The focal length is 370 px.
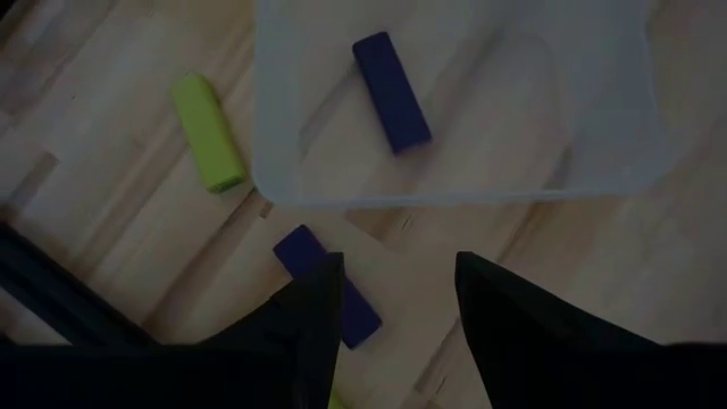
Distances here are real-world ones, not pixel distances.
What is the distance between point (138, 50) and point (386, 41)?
0.571 feet

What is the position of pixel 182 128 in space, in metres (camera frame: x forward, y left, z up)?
(0.244, 0.123, 0.053)

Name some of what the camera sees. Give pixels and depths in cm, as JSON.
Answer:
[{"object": "purple block", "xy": [392, 91], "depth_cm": 22.7}, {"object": "yellow-green block", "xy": [208, 133], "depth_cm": 23.1}]

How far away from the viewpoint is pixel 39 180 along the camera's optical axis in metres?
0.24

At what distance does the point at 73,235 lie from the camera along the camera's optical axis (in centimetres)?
23.8

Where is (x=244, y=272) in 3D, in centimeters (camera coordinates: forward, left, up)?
(23.0, 7.6, -4.0)

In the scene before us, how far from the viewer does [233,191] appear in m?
0.24

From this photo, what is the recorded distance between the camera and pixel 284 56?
24.8 cm

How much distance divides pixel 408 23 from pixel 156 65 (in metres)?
0.18

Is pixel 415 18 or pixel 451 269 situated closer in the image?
pixel 451 269

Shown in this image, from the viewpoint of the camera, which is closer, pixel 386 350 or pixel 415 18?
pixel 386 350

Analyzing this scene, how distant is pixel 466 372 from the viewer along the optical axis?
0.709 feet

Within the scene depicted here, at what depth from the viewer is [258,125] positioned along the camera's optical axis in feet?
0.80

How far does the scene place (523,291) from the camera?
0.08 metres

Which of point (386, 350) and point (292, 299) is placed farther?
point (386, 350)

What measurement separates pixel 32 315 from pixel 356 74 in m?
0.26

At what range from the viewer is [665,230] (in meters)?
0.22

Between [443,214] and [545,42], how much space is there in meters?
0.13
